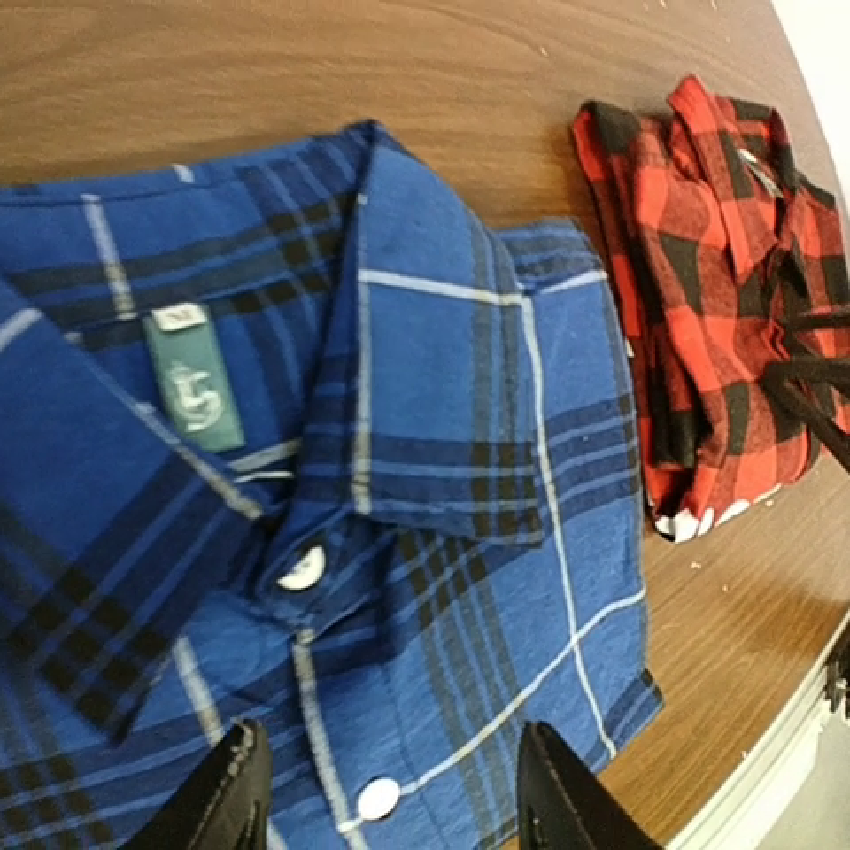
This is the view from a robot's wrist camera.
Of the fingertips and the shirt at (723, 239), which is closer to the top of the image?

the shirt at (723, 239)

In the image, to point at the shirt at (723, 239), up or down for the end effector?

up

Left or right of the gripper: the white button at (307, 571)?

left

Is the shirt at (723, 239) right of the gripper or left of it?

right

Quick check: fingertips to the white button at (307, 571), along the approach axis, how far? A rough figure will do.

51 mm

